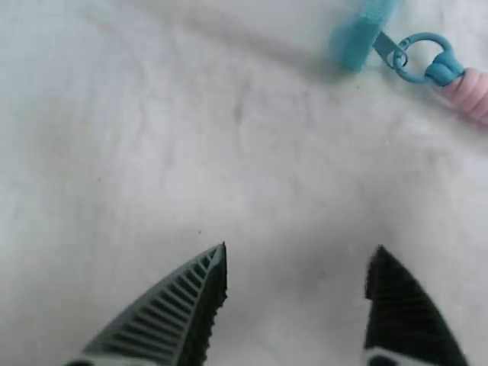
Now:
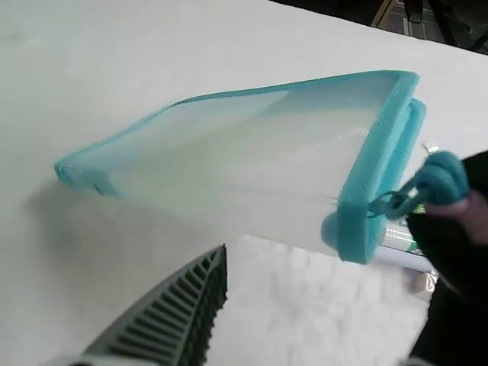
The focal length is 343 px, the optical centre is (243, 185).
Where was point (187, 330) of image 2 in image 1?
on the gripper
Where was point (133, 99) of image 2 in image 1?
out of view
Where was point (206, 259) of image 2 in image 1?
on the gripper
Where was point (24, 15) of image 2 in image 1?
out of view
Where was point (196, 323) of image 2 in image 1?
on the gripper
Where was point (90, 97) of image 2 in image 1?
out of view
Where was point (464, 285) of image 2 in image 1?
on the gripper
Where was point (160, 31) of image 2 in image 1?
out of view
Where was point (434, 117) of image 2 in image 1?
out of view
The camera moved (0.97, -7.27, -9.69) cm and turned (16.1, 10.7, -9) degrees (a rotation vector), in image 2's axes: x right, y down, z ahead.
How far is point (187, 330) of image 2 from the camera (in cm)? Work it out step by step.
In image 1: it moves with the camera, so can't triangulate
Depth by eye ≈ 9.4 cm
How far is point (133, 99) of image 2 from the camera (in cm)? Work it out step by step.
In image 1: out of view, so can't triangulate
Depth by eye ≈ 30.9 cm
